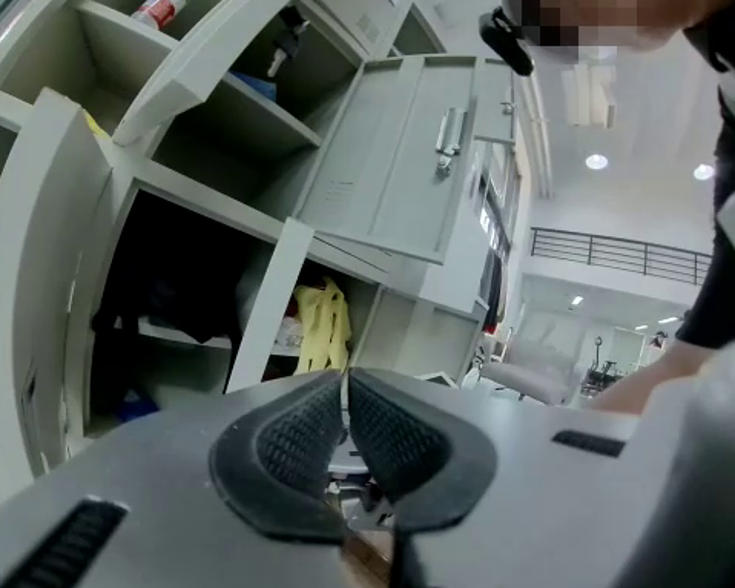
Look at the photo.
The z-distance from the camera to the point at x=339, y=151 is 36 centimeters.
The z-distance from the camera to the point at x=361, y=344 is 60 centimeters.
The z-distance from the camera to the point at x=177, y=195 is 22 centimeters.
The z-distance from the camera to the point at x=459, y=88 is 30 centimeters.
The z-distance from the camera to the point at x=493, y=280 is 206 centimeters.
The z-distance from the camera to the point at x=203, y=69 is 6 centimeters.
